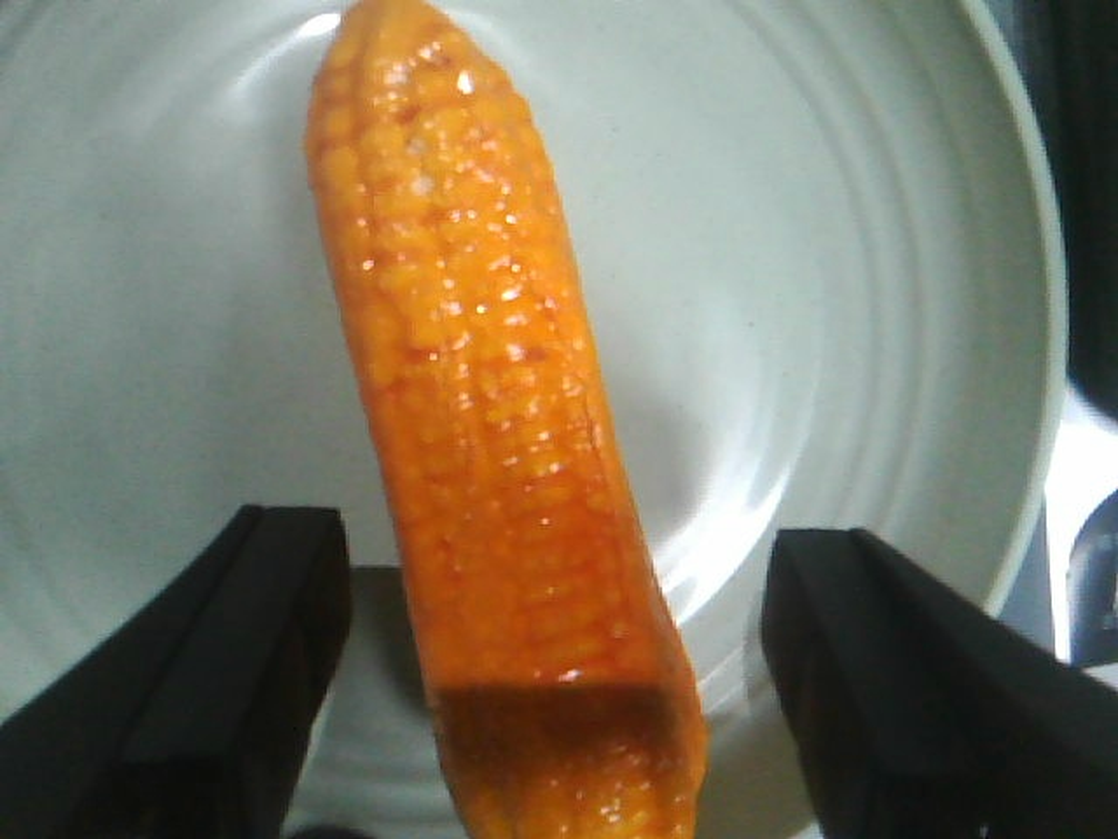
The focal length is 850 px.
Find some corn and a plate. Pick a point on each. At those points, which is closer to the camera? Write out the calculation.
Corn: pixel (556, 668), depth ≈ 11.2 cm
Plate: pixel (806, 184), depth ≈ 15.7 cm
Depths: 11.2 < 15.7
Closer to the camera: corn
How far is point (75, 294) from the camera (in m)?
0.14
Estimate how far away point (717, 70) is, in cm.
15.4
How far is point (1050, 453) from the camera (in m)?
0.14
